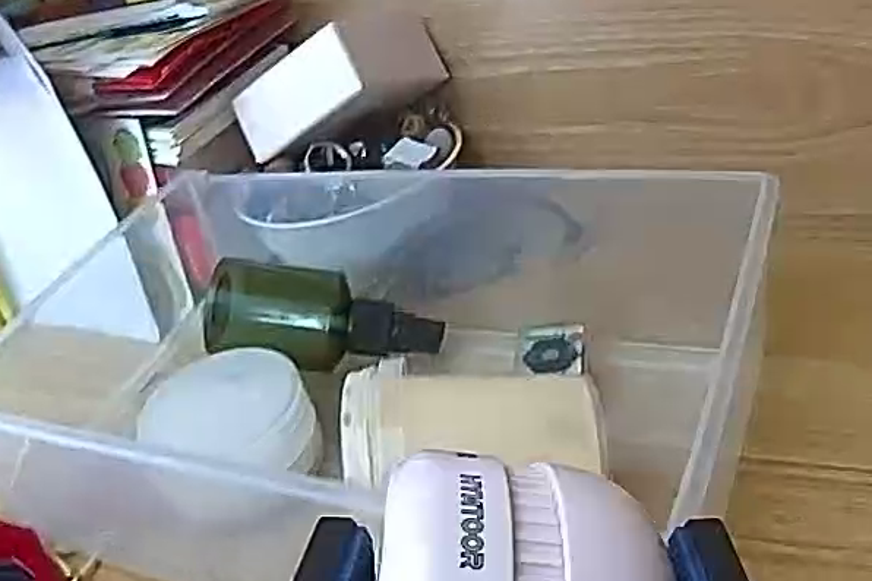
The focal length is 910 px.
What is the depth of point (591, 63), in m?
0.398
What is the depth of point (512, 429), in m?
0.234
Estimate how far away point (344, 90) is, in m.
0.366
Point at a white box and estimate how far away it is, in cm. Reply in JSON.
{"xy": [376, 60], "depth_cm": 37.6}
